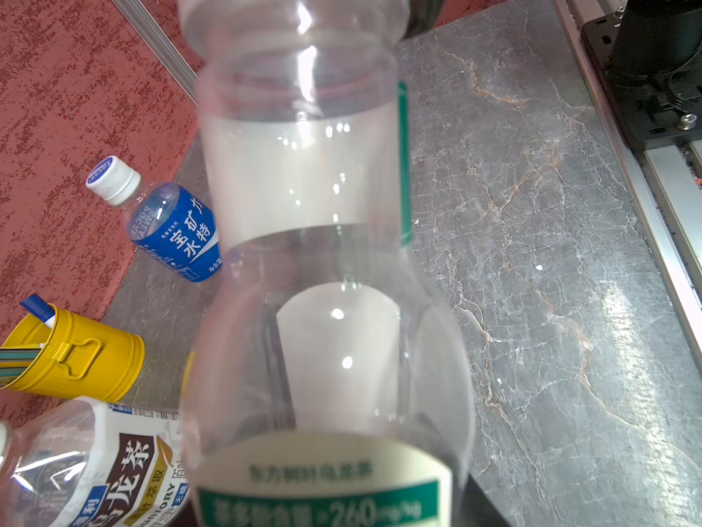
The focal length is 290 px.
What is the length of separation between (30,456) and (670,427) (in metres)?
0.357

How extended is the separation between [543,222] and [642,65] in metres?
0.161

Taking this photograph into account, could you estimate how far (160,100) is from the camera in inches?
25.60

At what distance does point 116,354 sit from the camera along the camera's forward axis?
36.7 cm

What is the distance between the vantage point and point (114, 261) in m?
0.540

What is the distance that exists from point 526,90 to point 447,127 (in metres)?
0.099

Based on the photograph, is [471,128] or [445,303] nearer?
[445,303]

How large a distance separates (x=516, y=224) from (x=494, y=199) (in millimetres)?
36

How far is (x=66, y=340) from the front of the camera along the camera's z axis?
1.047ft

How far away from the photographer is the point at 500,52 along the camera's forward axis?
16.87 inches

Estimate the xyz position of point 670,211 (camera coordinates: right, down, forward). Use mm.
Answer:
(266, -41, 259)

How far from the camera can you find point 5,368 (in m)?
0.285

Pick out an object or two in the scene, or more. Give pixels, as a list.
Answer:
- clear bottle (307, 183)

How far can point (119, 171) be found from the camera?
0.715ft

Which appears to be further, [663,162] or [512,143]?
[512,143]

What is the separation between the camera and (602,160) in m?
0.300

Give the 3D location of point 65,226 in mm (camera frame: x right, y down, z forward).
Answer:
(-477, -58, 471)

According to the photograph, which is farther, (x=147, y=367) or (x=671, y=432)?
(x=147, y=367)
